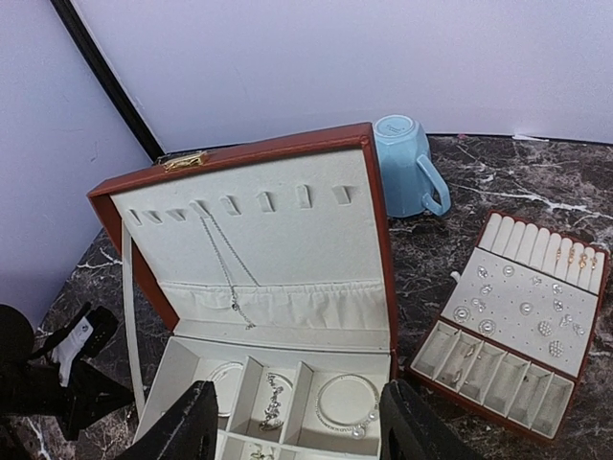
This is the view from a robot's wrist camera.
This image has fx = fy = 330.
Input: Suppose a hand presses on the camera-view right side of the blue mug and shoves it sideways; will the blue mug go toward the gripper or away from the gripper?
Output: toward the gripper
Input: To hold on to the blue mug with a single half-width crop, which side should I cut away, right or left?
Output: left
